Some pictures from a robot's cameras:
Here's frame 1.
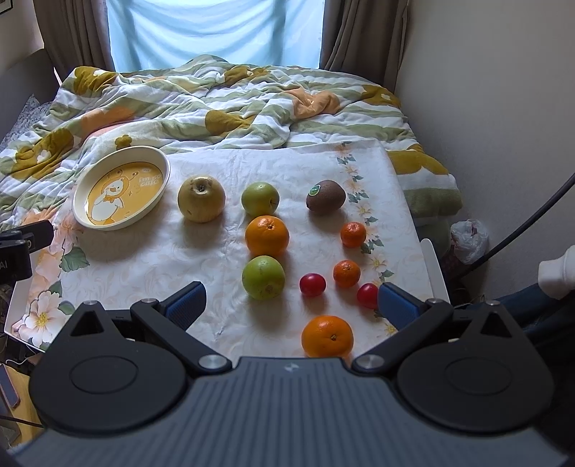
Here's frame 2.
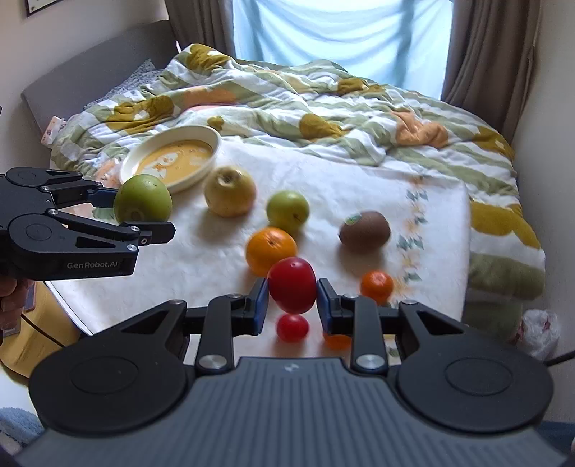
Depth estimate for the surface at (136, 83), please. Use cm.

~113.1 centimeters.

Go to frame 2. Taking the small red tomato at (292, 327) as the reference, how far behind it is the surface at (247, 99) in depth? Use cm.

~72.8 centimeters.

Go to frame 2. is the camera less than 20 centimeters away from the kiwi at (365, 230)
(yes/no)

No.

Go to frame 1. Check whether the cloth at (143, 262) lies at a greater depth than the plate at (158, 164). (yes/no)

No.

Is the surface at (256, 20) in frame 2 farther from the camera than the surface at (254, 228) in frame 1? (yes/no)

Yes.

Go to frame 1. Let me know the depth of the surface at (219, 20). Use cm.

~115.3 centimeters.

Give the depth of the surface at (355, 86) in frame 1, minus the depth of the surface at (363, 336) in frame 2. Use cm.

100.0 centimeters.

